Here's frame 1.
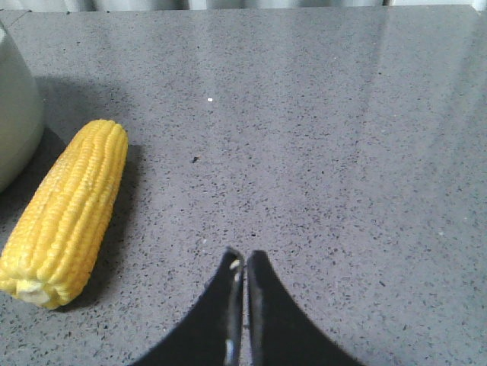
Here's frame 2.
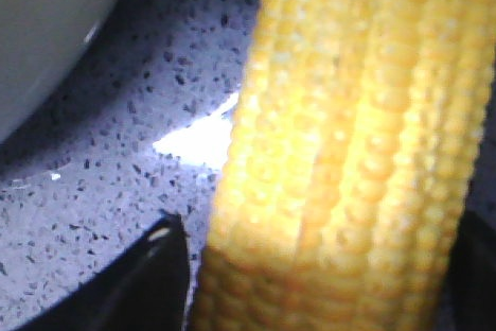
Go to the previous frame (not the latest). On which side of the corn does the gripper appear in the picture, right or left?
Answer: right
